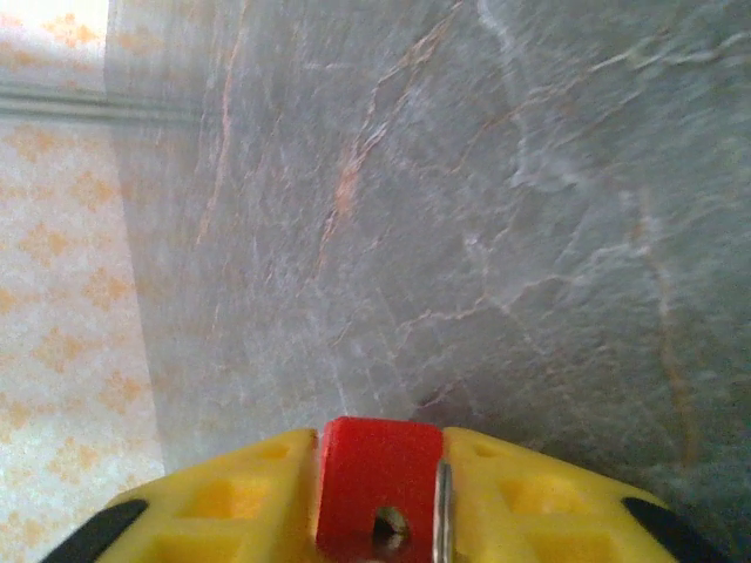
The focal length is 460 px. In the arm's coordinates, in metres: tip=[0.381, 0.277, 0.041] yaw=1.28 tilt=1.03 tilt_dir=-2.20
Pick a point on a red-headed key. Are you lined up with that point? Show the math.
Red-headed key: pixel (378, 469)
Where the gripper would land if lowered vertically: (458, 423)
Offset right in the image: about 0.010 m, after correcting for the viewing angle (in raw pixels, the point is left of the landing spot)
Offset up in the image: about 0.004 m
Image right, in the arm's axes = (cos(yaw), sin(yaw)) = (cos(1.28), sin(1.28)) = (0.287, 0.958)
Image up, in the arm's axes = (-sin(yaw), cos(yaw)) = (-0.958, 0.287)
Move = offset right * image right + offset up * image up = 0.010 * (0.287, 0.958) + 0.004 * (-0.958, 0.287) = (-0.001, 0.011) m
Target = tip + move = (0.381, 0.277) + (-0.001, 0.011) = (0.380, 0.288) m
Length of the move = sqrt((-0.001)^2 + 0.011^2) = 0.011 m
Lined up (within 0.02 m)? 0.011 < 0.02, so yes
